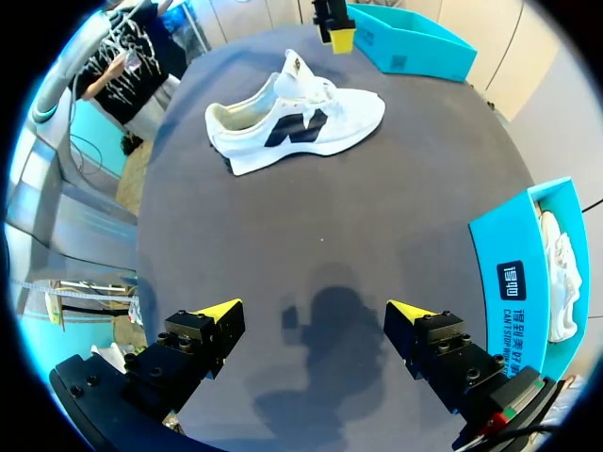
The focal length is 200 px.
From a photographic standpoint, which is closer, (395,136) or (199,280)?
(199,280)

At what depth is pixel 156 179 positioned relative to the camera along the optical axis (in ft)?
1.112

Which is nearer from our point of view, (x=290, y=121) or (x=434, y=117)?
(x=290, y=121)

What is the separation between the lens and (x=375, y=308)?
245 mm

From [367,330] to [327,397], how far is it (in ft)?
0.413

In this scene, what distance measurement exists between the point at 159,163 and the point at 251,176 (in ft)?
0.931

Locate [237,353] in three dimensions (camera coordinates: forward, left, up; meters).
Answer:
(0.242, 0.117, -0.185)

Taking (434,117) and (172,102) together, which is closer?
(434,117)

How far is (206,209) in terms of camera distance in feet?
0.996

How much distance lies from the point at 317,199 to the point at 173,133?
43.5 centimetres

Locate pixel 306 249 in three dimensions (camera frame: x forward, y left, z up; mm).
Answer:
(273, 12, -24)

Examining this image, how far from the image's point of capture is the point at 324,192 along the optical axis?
0.291 meters

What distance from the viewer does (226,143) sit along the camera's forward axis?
0.803 feet

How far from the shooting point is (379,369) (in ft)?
0.726

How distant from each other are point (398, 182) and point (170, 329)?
12.58 inches

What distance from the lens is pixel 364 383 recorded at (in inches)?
8.56

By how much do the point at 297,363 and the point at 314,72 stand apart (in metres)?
0.599

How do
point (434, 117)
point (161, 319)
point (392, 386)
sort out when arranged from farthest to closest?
point (434, 117), point (161, 319), point (392, 386)

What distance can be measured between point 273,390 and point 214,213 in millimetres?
300

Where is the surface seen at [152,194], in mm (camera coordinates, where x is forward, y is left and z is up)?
(330, 368, 84)

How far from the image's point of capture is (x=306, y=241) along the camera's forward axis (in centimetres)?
27.6

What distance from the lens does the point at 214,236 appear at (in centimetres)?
29.0

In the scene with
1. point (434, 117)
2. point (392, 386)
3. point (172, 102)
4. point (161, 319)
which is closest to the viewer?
point (392, 386)
